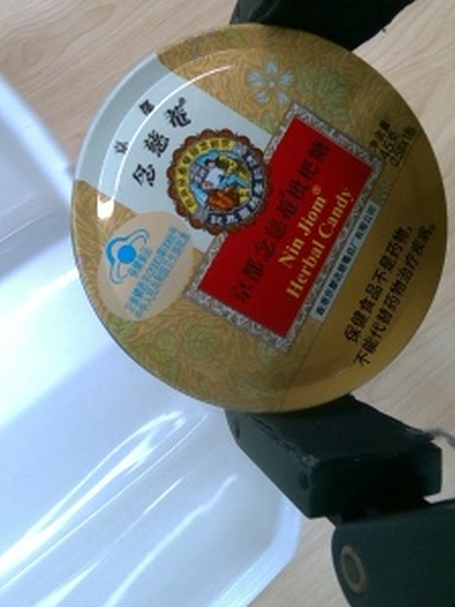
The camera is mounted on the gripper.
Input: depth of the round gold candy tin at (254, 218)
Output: The depth is 7.5 centimetres.
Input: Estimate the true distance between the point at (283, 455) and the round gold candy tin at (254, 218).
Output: Straight line: 3.9 centimetres.
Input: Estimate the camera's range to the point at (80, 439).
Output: I'd say 24.4 centimetres.
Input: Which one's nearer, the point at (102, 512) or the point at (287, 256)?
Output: Should be the point at (287, 256).
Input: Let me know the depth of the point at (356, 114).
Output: Looks like 7.7 centimetres.
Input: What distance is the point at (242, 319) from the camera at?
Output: Around 7.6 centimetres.
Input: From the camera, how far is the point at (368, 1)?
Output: Roughly 7.2 centimetres from the viewpoint.
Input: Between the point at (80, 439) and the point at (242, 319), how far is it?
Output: That's roughly 19.9 centimetres.
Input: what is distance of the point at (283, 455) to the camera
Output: Looks like 7.4 centimetres.
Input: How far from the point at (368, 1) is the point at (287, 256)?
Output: 4.7 centimetres or so.
